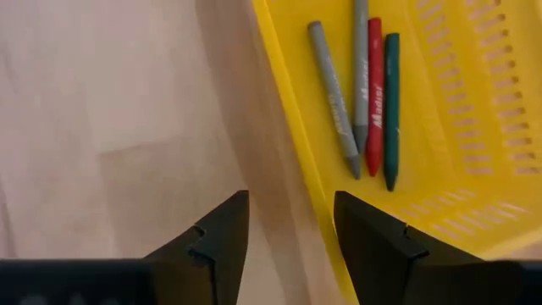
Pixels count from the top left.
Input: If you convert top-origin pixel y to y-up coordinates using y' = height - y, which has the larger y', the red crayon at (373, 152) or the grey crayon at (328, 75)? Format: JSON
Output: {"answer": "the grey crayon"}
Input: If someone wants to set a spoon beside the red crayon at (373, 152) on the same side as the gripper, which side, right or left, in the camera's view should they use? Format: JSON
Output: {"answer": "left"}
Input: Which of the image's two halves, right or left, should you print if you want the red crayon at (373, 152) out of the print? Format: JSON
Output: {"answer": "left"}
